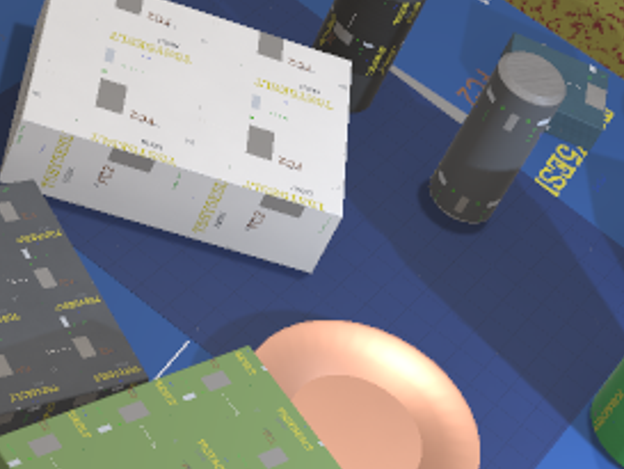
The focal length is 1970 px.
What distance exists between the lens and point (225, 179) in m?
1.307

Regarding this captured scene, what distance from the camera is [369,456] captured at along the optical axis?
4.157 ft

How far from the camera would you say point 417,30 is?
1.595 metres

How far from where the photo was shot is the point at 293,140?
4.452 ft

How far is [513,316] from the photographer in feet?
4.622

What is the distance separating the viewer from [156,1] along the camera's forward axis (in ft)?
4.604

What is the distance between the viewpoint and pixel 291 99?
1.385 m

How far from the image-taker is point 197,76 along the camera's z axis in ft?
4.479
